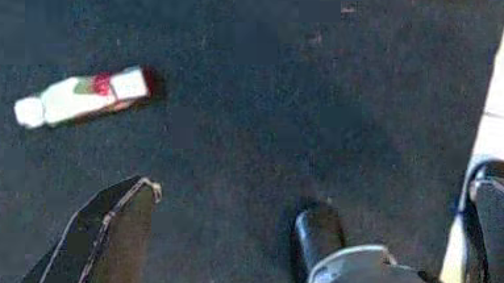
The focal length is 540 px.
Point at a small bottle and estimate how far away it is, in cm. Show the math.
Pixel: (79, 95)
Edges: (15, 112), (146, 81)
Size in the image = sqrt((146 - 15)^2 + (112 - 81)^2) = 135 px
Actual size ≈ 16.2 cm
Distance from the camera = focal length * actual size / size in the image = 540 * 16.2 / 135 = 64.8 cm
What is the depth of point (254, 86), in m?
0.65
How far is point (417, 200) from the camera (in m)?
0.67
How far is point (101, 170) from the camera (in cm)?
64.8
